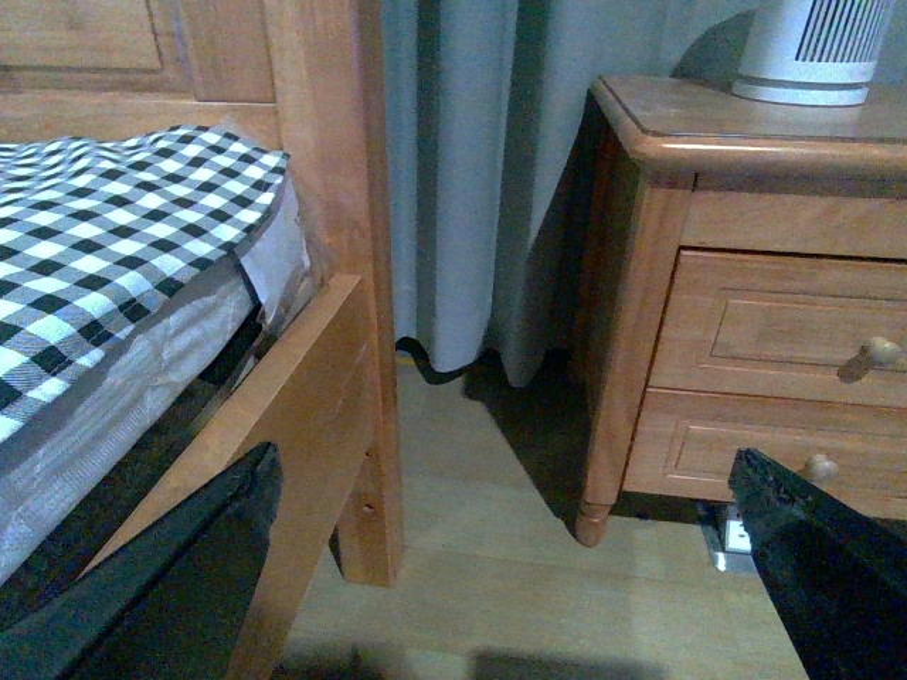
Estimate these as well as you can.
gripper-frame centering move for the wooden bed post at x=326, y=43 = 9 cm left / 6 cm up
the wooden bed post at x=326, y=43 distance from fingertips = 33 cm
